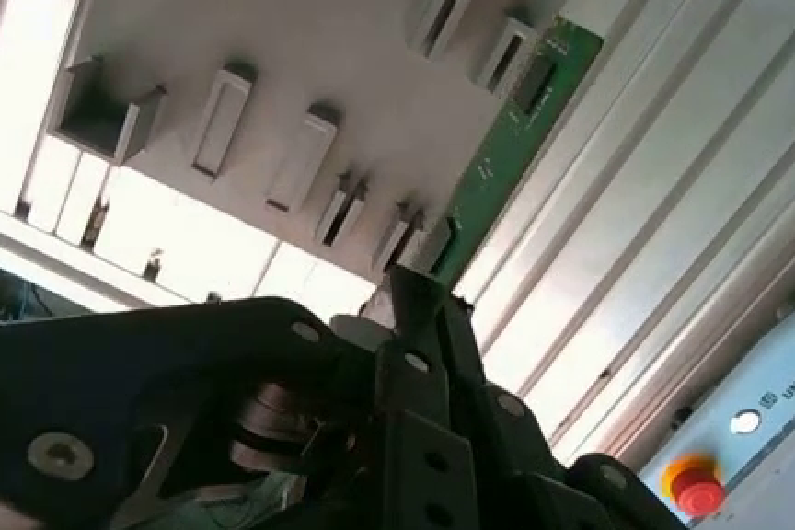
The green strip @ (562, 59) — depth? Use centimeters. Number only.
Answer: 16.0
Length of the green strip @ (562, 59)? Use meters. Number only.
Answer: 0.062
